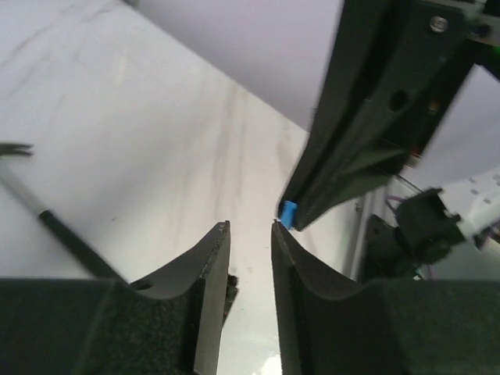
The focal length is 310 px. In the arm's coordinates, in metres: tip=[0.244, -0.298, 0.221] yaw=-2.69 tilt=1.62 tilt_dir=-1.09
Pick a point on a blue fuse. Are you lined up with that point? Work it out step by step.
Blue fuse: at (287, 218)
Spot straight below the gripper: (143, 344)
Offset right in the image: about 0.026 m
Offset up in the image: about 0.010 m
Image right, in the arm's axes = (cos(yaw), sin(yaw)) = (cos(-2.69), sin(-2.69)) = (-0.900, -0.436)
Image up, in the arm's axes = (-sin(yaw), cos(yaw)) = (0.436, -0.900)
Move = offset right * image right + offset up * image up = 0.026 * (-0.900, -0.436) + 0.010 * (0.436, -0.900) = (-0.019, -0.020) m
Goal = tip + move = (0.244, -0.298) + (-0.019, -0.020) = (0.225, -0.318) m
Length of the move = sqrt((-0.019)^2 + (-0.020)^2) = 0.028 m
Lined up (within 0.02 m)? 0.028 >= 0.02, so no
